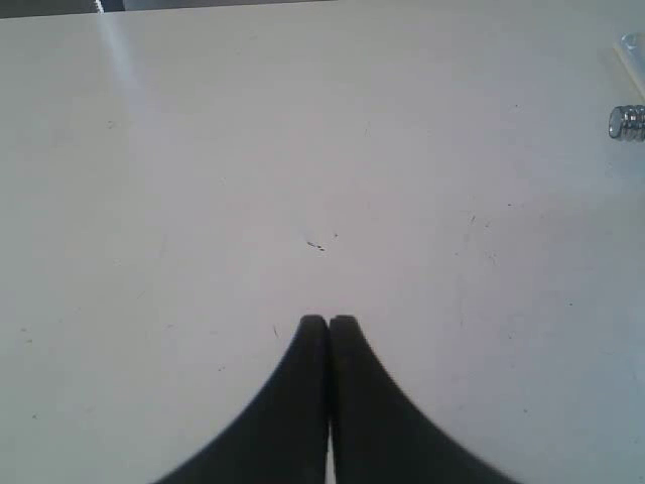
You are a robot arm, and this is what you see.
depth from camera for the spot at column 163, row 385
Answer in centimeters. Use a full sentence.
The spot at column 163, row 385 sits 25 centimeters from the camera.

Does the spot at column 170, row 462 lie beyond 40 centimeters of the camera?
no

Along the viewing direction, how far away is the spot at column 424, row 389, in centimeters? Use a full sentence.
In this image, the depth of the spot at column 424, row 389 is roughly 24 centimeters.

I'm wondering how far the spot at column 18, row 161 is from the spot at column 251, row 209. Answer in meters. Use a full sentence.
distance from the spot at column 251, row 209 to the spot at column 18, row 161 is roughly 0.21 meters

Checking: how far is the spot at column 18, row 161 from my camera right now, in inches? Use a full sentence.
In camera coordinates, the spot at column 18, row 161 has a depth of 16 inches.

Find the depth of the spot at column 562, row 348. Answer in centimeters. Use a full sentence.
In camera coordinates, the spot at column 562, row 348 has a depth of 25 centimeters.

